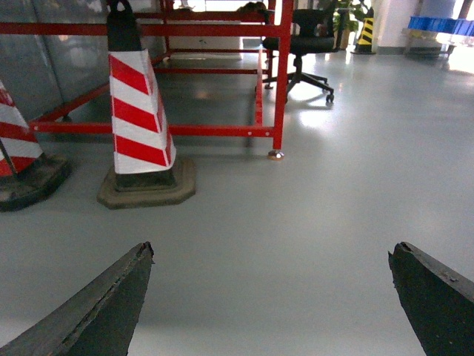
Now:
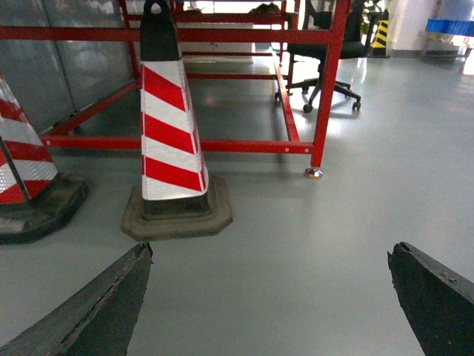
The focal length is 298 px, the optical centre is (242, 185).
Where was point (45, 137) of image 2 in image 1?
[33, 123]
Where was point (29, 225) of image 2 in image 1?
[15, 195]
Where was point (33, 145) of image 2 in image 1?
[19, 126]
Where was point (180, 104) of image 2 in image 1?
[144, 88]
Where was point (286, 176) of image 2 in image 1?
[252, 158]
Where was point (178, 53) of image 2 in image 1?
[141, 44]
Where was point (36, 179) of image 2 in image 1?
[22, 156]
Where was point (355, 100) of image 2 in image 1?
[329, 93]
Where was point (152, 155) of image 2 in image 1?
[122, 133]
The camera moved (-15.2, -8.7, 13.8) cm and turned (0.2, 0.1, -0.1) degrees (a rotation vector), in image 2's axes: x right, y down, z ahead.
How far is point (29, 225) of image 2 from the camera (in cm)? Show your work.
Same point in image 1: (15, 195)
Lens distortion: small
Without the rotation = (15, 195) rotated by (-0.2, -0.1, 0.1) degrees = (14, 196)
Parallax in y = 196 − 225 = -29 px
Pixels from centre = 196 − 185 = 11 px
Depth = (focal length × move down − pixels from centre × move ahead) ÷ parallax = (298 × (-8.7) − 11 × 13.8) ÷ (-29) = (-2592.6 − 151.8) ÷ (-29) = -2744.4 ÷ (-29) = 94.6 cm
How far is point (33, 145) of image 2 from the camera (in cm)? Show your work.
Same point in image 1: (19, 126)
Lens distortion: small
Without the rotation = (19, 126) rotated by (-0.2, -0.1, 0.1) degrees = (18, 127)
Parallax in y = 127 − 145 = -18 px
Pixels from centre = 127 − 185 = -58 px
Depth = (focal length × move down − pixels from centre × move ahead) ÷ parallax = (298 × (-8.7) − (-58) × 13.8) ÷ (-18) = (-2592.6 − (-800.4)) ÷ (-18) = -1792.2 ÷ (-18) = 99.6 cm
